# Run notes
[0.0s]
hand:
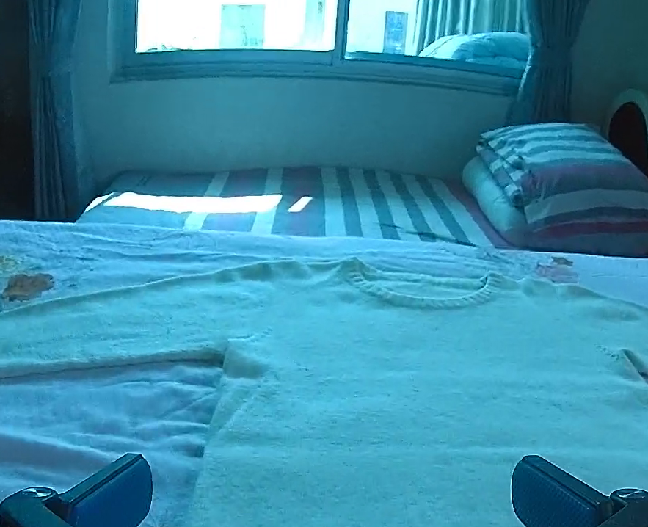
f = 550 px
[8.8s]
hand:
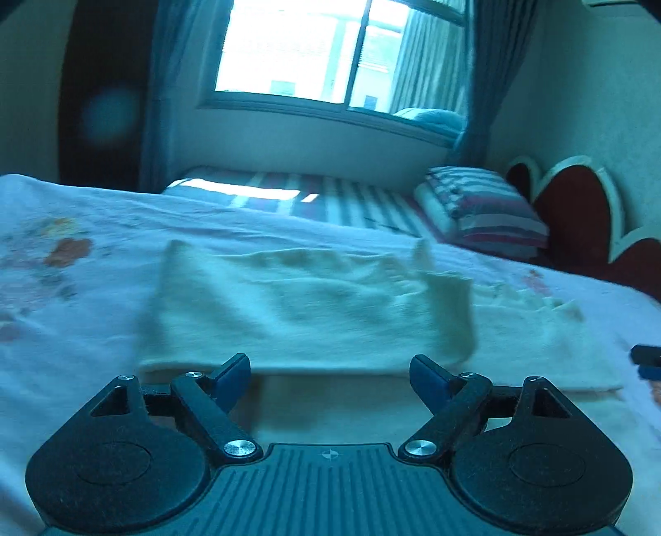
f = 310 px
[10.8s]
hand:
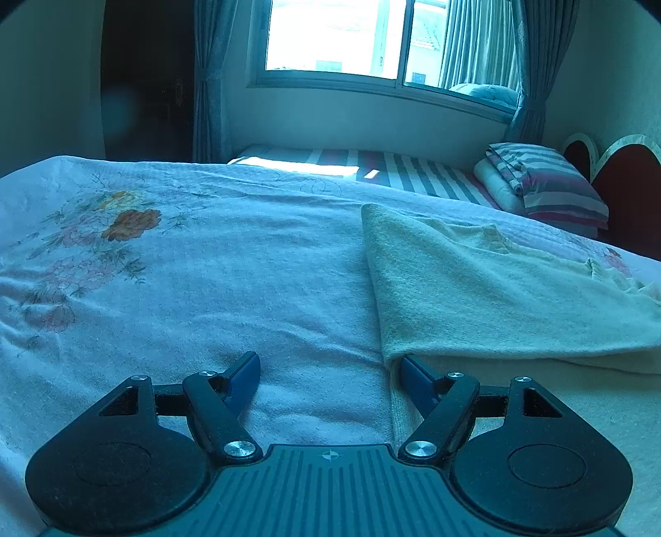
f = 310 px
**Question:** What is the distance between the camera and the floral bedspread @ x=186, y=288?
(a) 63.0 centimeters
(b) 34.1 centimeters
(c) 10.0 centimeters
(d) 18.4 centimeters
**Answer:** (d)

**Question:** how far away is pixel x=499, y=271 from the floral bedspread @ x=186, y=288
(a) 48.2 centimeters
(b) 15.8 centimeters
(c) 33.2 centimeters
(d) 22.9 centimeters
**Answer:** (d)

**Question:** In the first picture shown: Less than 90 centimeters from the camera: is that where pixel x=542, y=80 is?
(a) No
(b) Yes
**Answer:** (a)

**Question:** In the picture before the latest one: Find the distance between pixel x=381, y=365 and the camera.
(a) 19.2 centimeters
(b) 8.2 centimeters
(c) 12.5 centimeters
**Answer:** (a)

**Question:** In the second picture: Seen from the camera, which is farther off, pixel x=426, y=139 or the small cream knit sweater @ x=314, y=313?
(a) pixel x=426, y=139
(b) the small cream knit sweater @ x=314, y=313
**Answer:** (a)

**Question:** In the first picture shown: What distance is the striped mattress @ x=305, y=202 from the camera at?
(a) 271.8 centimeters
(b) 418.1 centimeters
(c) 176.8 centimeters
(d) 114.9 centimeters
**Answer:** (c)

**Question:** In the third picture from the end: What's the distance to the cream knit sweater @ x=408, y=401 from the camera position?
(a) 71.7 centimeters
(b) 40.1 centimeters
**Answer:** (b)

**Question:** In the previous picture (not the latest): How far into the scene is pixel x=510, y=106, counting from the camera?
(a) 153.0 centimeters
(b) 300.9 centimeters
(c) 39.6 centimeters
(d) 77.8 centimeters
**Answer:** (a)

